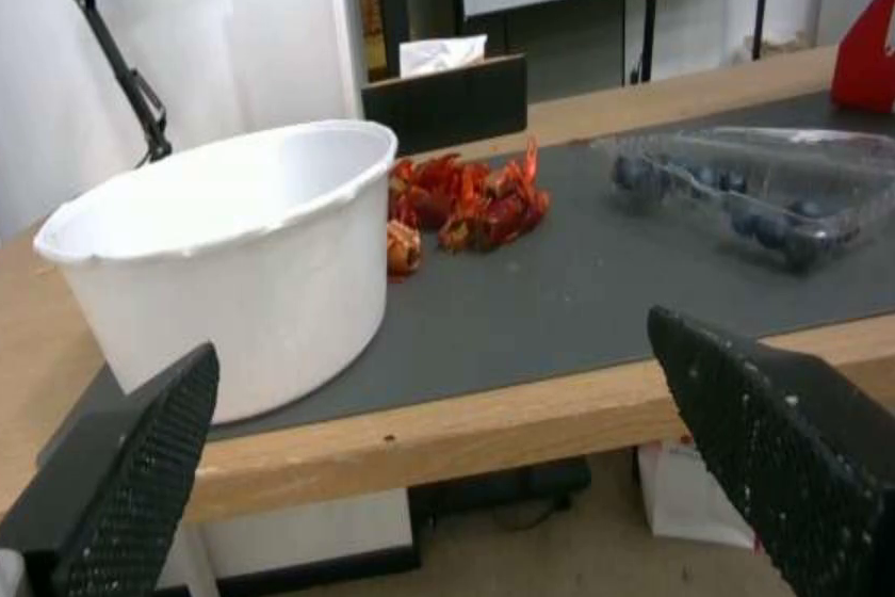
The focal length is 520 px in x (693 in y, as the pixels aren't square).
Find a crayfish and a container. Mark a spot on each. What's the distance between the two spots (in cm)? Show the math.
Crayfish: pixel (477, 208), depth ≈ 44.4 cm
Container: pixel (275, 277), depth ≈ 26.6 cm
Difference across the image ≈ 14.4 cm
Depth difference = 44.4 - 26.6 = 17.8 cm
Straight-line distance = sqrt(difference across the image^2 + depth difference^2) = sqrt(14.4^2 + 17.8^2) = 22.9 cm
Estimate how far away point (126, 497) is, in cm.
7.7
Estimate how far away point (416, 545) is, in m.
1.18
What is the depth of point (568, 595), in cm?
107.5
